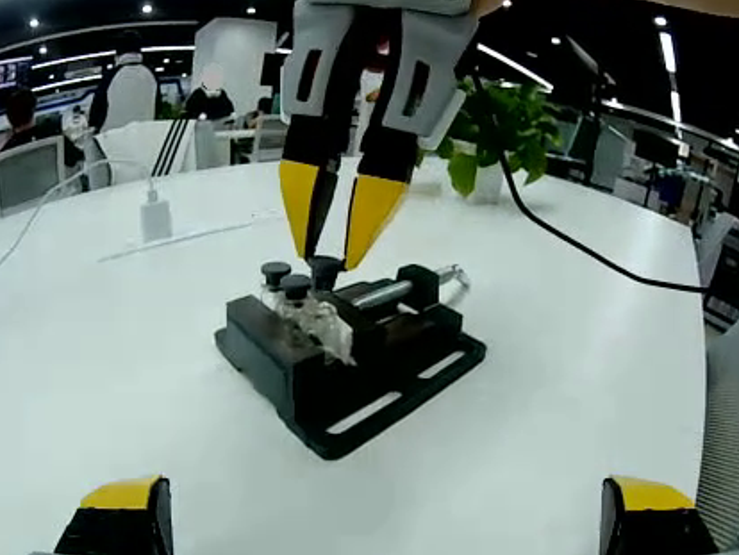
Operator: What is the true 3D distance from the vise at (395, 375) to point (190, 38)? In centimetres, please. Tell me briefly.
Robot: Point (190, 38) lies at a distance from the vise at (395, 375) of about 642.5 centimetres.
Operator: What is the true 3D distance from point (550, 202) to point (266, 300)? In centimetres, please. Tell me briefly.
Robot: Point (266, 300) lies at a distance from point (550, 202) of about 92.0 centimetres.
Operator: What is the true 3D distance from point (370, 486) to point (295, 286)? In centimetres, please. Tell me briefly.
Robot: Point (295, 286) lies at a distance from point (370, 486) of about 11.1 centimetres.
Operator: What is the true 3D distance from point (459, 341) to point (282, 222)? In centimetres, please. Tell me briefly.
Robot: Point (282, 222) lies at a distance from point (459, 341) of about 36.0 centimetres.
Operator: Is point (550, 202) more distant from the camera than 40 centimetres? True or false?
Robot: True
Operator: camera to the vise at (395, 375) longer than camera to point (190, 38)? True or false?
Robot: False
